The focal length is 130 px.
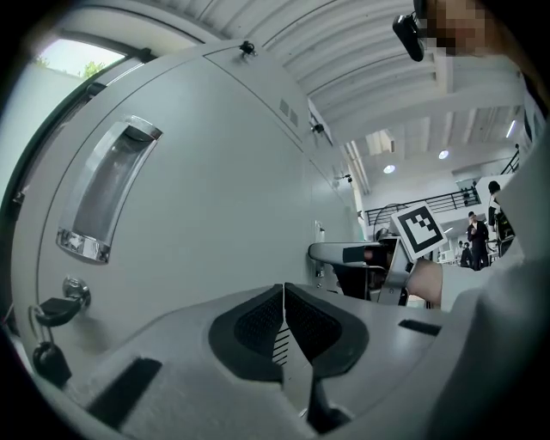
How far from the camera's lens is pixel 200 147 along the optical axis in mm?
99

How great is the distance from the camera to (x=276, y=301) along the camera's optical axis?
91 mm

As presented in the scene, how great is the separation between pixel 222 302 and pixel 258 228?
0.265 ft

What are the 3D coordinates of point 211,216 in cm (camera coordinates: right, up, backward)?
(-5.8, 0.4, -10.1)

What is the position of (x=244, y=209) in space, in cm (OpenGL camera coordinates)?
(-3.6, 1.2, -12.8)

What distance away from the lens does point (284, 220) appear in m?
0.17

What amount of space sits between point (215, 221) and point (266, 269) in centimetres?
7.5

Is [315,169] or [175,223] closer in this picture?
[175,223]

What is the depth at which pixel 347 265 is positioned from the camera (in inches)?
6.33

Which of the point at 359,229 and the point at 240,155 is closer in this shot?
the point at 240,155

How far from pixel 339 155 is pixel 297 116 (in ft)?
1.48

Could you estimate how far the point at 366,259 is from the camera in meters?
0.15

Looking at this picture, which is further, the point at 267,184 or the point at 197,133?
the point at 267,184

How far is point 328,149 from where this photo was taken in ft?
1.49

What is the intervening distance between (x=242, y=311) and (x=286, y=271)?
0.10 meters

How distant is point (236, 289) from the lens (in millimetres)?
106

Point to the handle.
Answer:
(107, 193)

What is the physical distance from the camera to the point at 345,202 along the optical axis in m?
0.49
